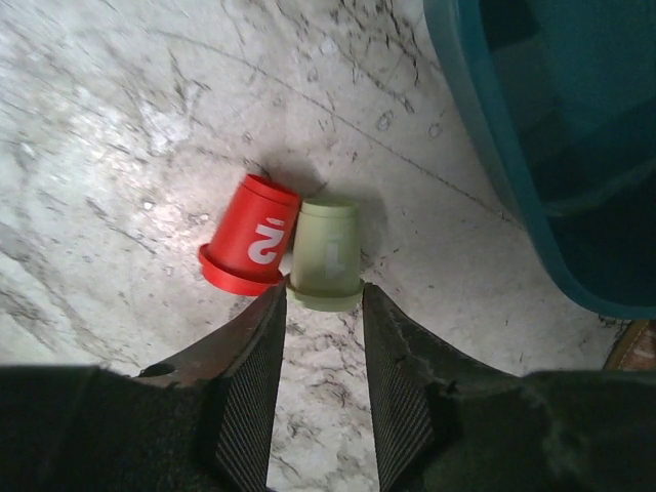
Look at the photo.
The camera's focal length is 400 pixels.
Of the two, the point at (572,188) and the point at (221,286), the one nearest the camera is the point at (221,286).
Measured from the camera, the point at (483,261) is 20.1 cm away.
From the camera's viewpoint, the closer of the point at (45,168) and the point at (541,239) is the point at (541,239).
